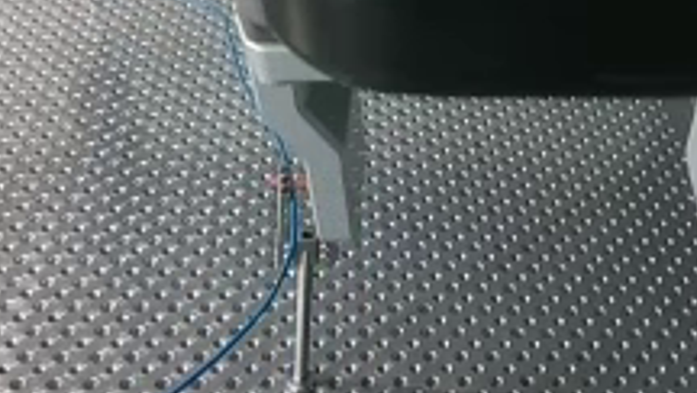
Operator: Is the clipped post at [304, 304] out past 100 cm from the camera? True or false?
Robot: False
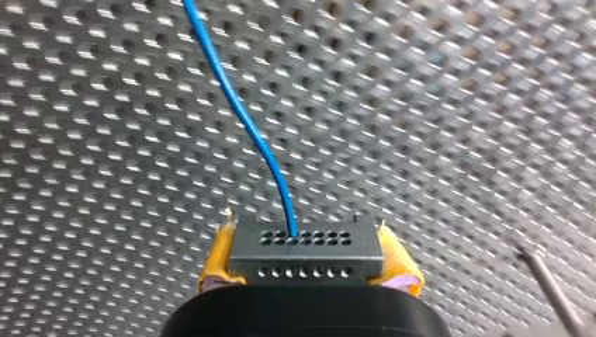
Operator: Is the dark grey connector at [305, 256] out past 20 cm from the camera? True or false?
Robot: False
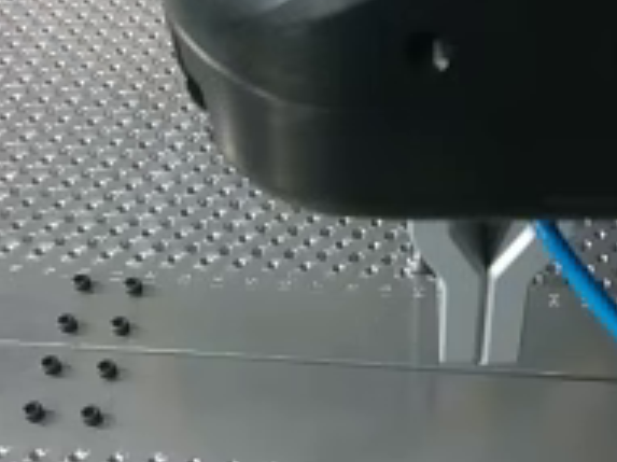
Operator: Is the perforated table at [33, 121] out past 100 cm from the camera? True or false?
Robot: False
